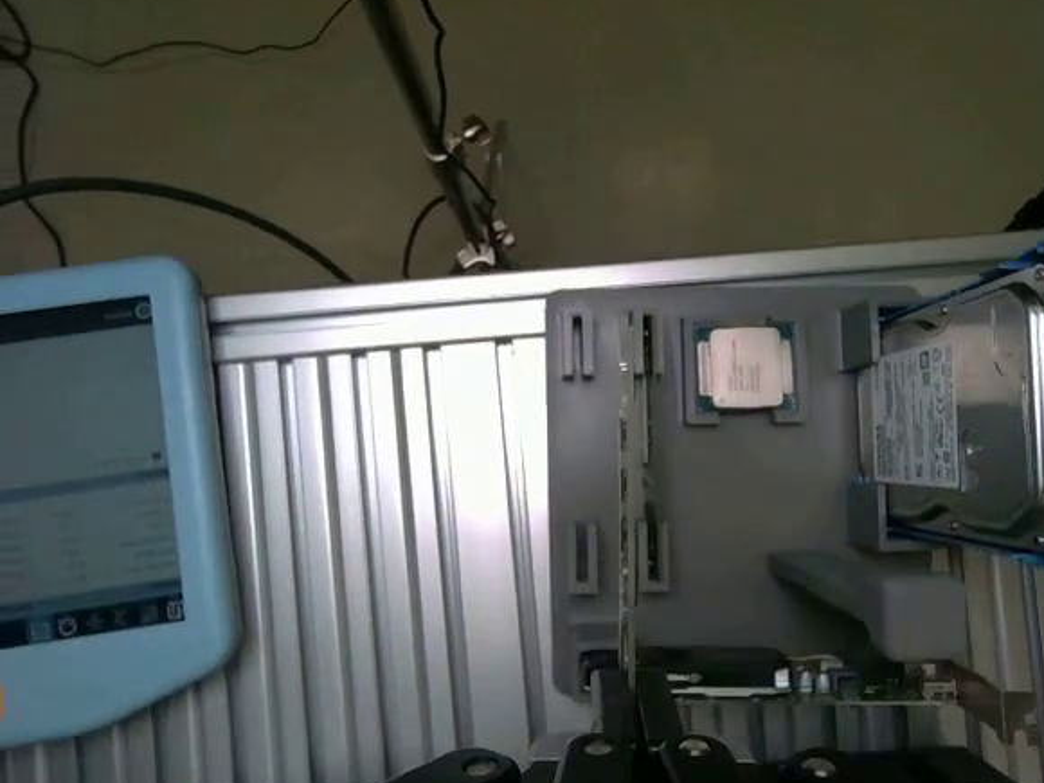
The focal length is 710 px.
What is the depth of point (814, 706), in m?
0.385
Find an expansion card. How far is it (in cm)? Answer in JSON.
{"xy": [774, 674], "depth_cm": 30.6}
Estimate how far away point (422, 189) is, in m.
1.246
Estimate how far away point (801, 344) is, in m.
0.375
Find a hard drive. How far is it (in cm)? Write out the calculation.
Position in the image: (954, 422)
Endpoints: (955, 294), (967, 540)
Size in pixels = √((967 - 955)² + (540 - 294)²) = 246 px
True size ≈ 10.2 cm
Distance from the camera = focal length × true size / size in pixels = 710 × 10.2 / 246 = 29.4 cm
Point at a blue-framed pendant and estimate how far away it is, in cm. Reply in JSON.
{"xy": [89, 494], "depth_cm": 34.8}
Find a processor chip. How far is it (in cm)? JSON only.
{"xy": [747, 371], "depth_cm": 37.1}
